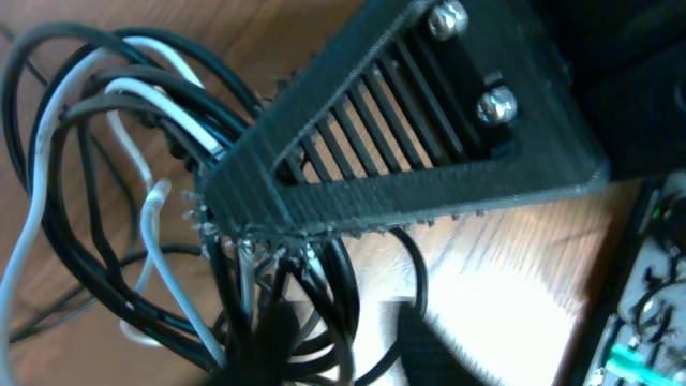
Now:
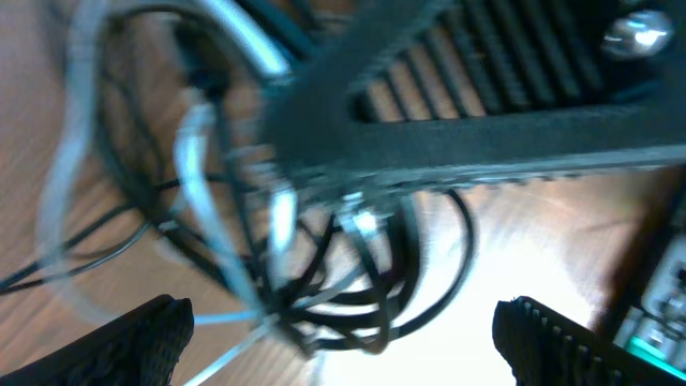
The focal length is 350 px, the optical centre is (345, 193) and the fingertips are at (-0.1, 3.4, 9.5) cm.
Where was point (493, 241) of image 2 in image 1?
[469, 260]
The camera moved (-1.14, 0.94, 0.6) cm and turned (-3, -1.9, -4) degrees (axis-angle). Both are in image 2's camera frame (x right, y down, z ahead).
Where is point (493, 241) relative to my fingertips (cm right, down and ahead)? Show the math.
Same point in image 1: (469, 260)
Lens distortion: small
Corrected for the turn = (469, 260) rotated by (3, 1.9, 4) degrees = (477, 251)
Parallax in x = 477 − 493 = -16 px
Pixels from centre = 477 − 345 = 132 px
Depth = (focal length × move right − pixels from centre × move ahead) / parallax = (350 × (-1.14) − 132 × 0.6) / (-16) = (-399 − 79.2) / (-16) = -478.2 / (-16) = 29.9 cm
Right of the camera = (x − centre x) × depth / focal length = (493 − 345) × 29.9 / 350 = 12.6 cm
Down from the camera = (y − centre y) × depth / focal length = (241 − 193) × 29.9 / 350 = 4.1 cm
Offset = (right, down, depth) − fingertips = (12.6, 4.1, 29.9) − (-0.1, 3.4, 9.5) = (12.7, 0.7, 20.4) cm
Would the fingertips close on that exact spot? no
